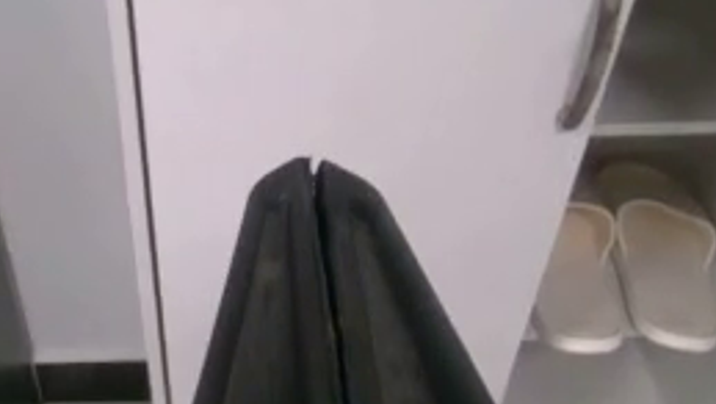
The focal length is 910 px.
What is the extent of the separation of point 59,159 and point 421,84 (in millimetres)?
500

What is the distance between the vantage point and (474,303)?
2.213 ft

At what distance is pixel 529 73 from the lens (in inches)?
21.43

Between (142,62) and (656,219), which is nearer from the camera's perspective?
(142,62)

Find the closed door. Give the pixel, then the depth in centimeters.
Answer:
[382,51], 52.0 centimeters

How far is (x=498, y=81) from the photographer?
0.545 meters

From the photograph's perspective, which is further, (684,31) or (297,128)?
(684,31)

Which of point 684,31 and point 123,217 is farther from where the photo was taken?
point 123,217

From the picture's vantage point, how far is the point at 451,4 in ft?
1.656

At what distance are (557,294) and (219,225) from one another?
0.353m

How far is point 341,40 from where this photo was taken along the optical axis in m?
0.510

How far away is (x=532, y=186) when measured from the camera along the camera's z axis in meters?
0.607

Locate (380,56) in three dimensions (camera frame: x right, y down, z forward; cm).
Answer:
(1.0, -8.2, 52.3)

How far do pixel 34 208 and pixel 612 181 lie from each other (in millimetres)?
597

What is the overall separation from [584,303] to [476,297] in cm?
18.8

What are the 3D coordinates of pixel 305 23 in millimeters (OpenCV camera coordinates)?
(-30, -97, 500)

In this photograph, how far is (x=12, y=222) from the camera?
949mm

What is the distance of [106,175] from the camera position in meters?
0.918
